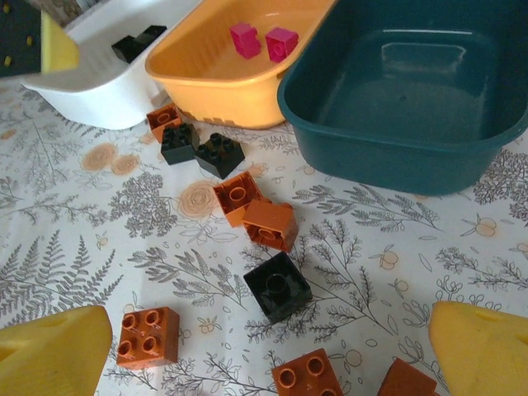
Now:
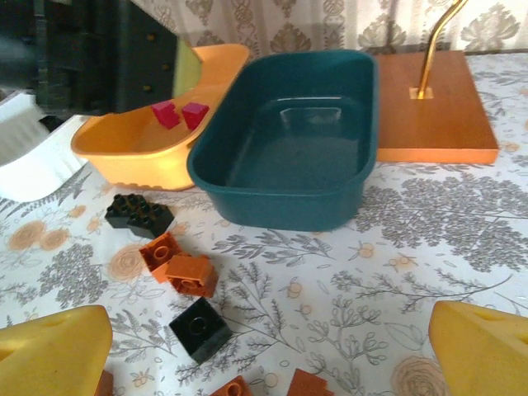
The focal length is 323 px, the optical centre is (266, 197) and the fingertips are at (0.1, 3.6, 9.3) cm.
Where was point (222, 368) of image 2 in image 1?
[297, 333]
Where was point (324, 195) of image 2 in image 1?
[446, 152]
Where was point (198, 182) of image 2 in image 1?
[290, 117]
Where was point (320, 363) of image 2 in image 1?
[416, 352]
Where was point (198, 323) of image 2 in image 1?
[276, 281]
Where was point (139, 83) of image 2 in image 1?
out of view
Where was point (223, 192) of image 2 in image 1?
[317, 132]
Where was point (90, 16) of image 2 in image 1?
out of view
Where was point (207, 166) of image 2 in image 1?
[298, 100]
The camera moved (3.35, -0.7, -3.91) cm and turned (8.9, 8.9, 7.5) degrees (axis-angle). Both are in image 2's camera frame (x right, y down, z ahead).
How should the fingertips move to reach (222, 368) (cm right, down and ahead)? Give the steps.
Same point in image 1: (297, 333)
Lens distortion: small
Without the rotation = (297, 333) rotated by (-8.9, -8.9, -7.5) degrees = (269, 393)
Parallax in x = 269 - 222 = 47 px
Pixels from centre = 269 - 266 = 3 px
Depth = (focal length * move right - pixels from centre * move ahead) / parallax = (323 * 3.35 - 3 * (-3.91)) / 47 = (1082.05 - (-11.73)) / 47 = 1093.78 / 47 = 23.3 cm
Right of the camera = (x - centre x) * depth / focal length = (222 - 266) * 23.3 / 323 = -3.2 cm
Down from the camera = (y - centre y) * depth / focal length = (368 - 197) * 23.3 / 323 = 12.3 cm
Offset = (right, down, depth) - fingertips = (-3.2, 12.3, 23.3) - (0.1, 3.6, 9.3) = (-3.3, 8.7, 14.0) cm
Would the fingertips close on that exact spot? no
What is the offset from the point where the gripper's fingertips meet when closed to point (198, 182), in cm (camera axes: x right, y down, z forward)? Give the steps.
Same point in image 1: (290, 117)
Lens distortion: small
Without the rotation = (290, 117) rotated by (-8.9, -8.9, -7.5) degrees = (233, 169)
Parallax in x = 233 - 198 = 35 px
Pixels from centre = 233 - 266 = -33 px
Depth = (focal length * move right - pixels from centre * move ahead) / parallax = (323 * 3.35 - (-33) * (-3.91)) / 35 = (1082.05 - 129.03) / 35 = 953.02 / 35 = 27.2 cm
Right of the camera = (x - centre x) * depth / focal length = (198 - 266) * 27.2 / 323 = -5.7 cm
Down from the camera = (y - centre y) * depth / focal length = (182 - 197) * 27.2 / 323 = -1.3 cm
Offset = (right, down, depth) - fingertips = (-5.7, -1.3, 27.2) - (0.1, 3.6, 9.3) = (-5.8, -4.9, 17.9) cm
Would the fingertips close on that exact spot? no
